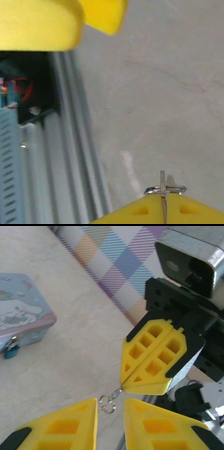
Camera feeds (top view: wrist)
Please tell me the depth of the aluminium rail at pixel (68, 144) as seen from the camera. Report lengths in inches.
About 16.4 in
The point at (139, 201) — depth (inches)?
About 3.4 in
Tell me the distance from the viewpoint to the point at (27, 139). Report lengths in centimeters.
About 45.9 cm
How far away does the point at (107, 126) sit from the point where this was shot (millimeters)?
About 398 mm
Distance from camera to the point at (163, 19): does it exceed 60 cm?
No
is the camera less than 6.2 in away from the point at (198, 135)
No
